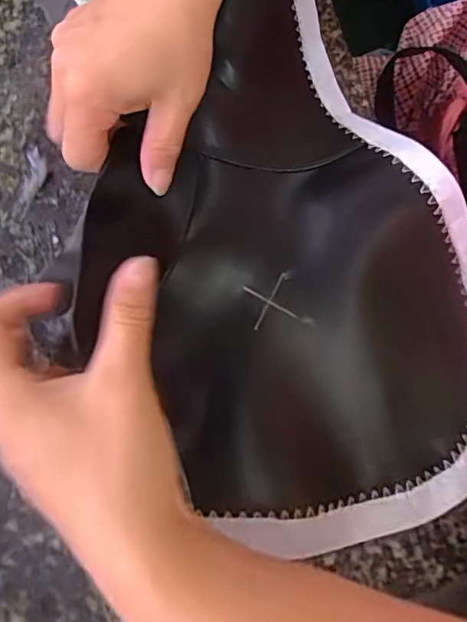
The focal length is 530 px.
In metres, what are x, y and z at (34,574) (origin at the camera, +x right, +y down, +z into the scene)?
(-0.096, 0.111, 0.297)

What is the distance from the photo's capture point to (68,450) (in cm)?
20.9

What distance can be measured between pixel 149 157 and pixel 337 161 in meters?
0.105

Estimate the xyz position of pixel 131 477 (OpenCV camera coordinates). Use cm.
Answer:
(-3.7, 5.0, 21.1)

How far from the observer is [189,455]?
0.310 metres

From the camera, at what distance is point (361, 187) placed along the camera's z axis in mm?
276

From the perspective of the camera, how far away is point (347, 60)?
0.304 metres

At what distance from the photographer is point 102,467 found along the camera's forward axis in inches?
8.22

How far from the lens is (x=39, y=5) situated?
287mm

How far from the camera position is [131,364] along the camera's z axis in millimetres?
220

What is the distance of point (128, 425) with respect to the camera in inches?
8.46

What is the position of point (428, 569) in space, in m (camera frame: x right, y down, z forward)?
(0.092, 0.110, 0.313)

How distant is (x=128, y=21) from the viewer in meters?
0.200
